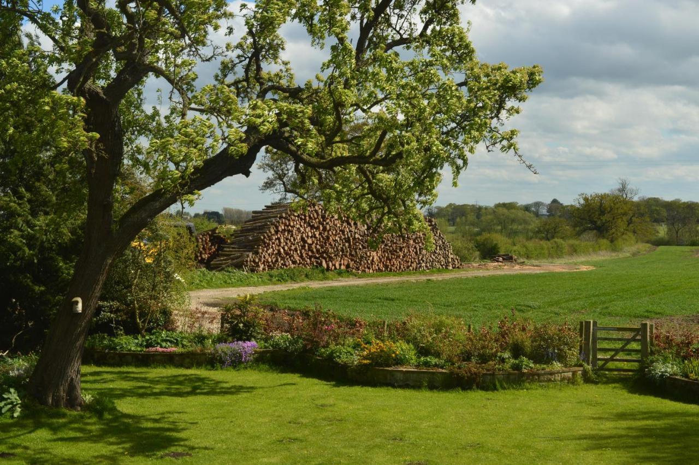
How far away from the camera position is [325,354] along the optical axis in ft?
47.5

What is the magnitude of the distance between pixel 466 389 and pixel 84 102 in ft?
27.9

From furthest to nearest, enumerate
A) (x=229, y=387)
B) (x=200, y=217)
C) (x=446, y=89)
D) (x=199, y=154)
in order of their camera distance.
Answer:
1. (x=200, y=217)
2. (x=229, y=387)
3. (x=446, y=89)
4. (x=199, y=154)

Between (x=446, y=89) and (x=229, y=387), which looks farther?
(x=229, y=387)

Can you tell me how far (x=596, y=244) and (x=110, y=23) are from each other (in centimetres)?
6891

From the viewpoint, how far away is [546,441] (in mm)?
9469

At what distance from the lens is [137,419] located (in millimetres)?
10562

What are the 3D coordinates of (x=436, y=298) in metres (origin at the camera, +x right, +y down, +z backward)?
(3.65, 2.74, -28.19)

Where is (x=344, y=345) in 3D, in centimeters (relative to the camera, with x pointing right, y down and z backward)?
(-10, 248, -1477)

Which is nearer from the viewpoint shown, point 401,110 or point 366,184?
point 401,110

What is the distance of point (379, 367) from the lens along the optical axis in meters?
13.6

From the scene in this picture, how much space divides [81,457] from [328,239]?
28.3 meters

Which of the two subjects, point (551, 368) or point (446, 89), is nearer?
point (446, 89)

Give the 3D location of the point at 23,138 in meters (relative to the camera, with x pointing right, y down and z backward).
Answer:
(-5.04, -1.45, -10.40)

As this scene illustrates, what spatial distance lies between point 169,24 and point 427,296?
1985 cm

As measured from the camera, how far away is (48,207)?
15.3 m

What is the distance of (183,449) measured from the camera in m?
9.11

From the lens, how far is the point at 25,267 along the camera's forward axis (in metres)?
15.0

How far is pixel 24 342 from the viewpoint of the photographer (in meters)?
15.6

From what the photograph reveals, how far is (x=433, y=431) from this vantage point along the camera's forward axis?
32.9ft

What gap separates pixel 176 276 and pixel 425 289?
1674 centimetres

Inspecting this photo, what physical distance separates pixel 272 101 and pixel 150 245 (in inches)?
288

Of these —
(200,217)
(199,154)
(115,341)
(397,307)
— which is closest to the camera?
(199,154)
